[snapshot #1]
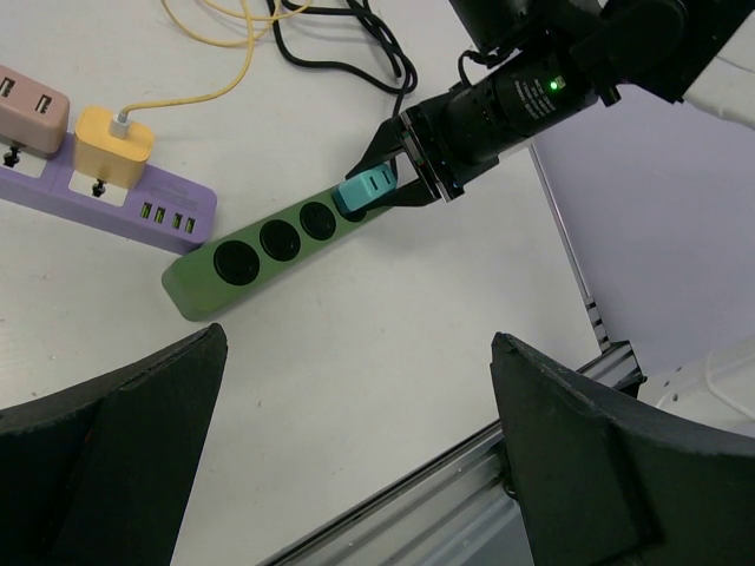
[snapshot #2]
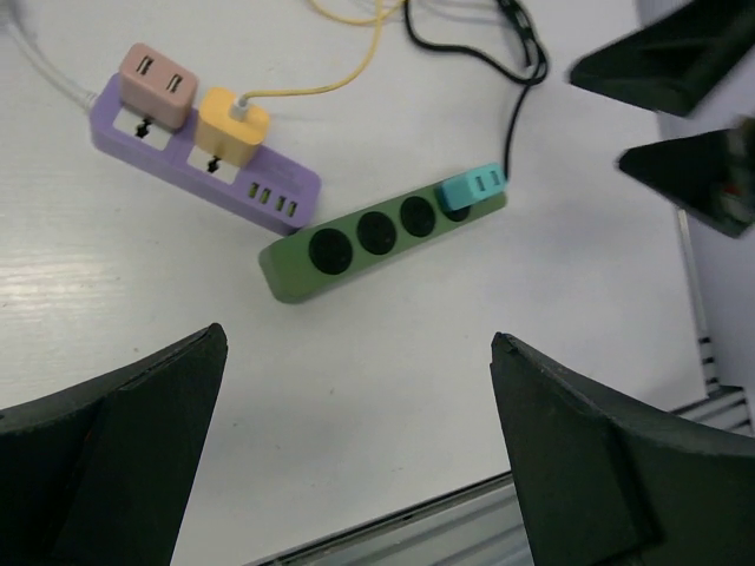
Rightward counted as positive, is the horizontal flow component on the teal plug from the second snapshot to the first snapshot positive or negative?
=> negative
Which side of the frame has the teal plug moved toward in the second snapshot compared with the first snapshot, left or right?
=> right
